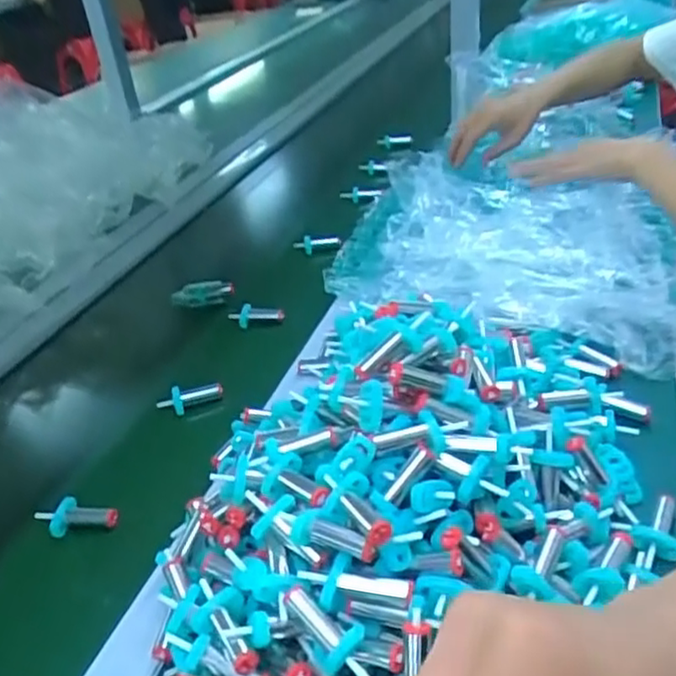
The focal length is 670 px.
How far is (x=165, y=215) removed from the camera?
1.07 metres

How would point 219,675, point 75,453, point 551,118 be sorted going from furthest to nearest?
1. point 551,118
2. point 75,453
3. point 219,675

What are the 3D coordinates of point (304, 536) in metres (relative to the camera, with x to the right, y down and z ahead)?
(-0.019, 0.111, 0.377)

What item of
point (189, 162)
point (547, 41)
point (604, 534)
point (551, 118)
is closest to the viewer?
point (604, 534)

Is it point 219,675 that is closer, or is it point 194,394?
point 219,675

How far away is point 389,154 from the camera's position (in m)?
1.20

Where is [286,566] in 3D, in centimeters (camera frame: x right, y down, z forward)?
(-3.0, 13.3, 39.3)

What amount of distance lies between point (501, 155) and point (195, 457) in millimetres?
561

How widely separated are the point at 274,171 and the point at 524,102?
716 mm

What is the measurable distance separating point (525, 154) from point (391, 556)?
68.9 cm

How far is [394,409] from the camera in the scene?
0.43 meters

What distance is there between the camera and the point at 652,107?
1.16m

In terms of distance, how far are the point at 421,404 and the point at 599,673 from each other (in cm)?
26.2

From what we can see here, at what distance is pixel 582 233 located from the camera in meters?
0.64

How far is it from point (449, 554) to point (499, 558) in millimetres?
40

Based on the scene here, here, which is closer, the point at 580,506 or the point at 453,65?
the point at 580,506

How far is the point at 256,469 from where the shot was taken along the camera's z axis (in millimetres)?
436

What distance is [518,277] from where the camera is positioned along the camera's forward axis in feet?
1.96

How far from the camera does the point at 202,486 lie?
658 millimetres

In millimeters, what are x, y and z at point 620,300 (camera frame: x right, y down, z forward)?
(248, -33, 590)

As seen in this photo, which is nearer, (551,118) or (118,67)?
(551,118)

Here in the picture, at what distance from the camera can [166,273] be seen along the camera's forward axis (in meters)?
1.01

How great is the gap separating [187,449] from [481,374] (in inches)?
12.10
